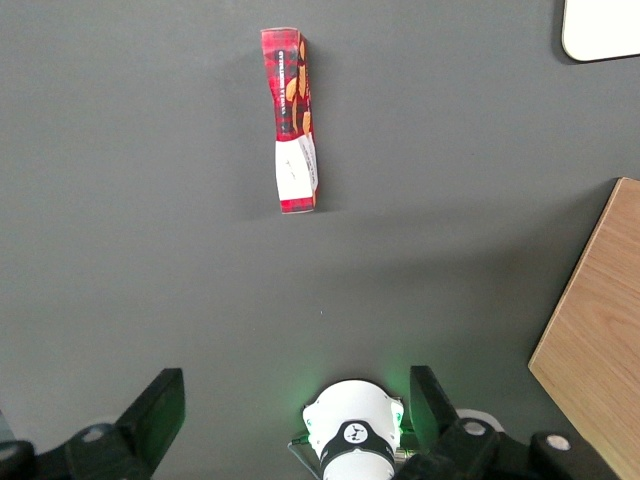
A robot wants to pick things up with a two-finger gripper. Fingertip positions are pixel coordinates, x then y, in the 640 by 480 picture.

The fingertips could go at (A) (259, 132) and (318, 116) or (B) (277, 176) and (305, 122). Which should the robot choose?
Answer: A

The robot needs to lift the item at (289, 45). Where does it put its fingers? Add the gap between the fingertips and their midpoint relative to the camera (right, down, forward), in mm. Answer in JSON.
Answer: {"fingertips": [[262, 125], [314, 114]], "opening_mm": 67, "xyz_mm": [-43, -157, 485]}

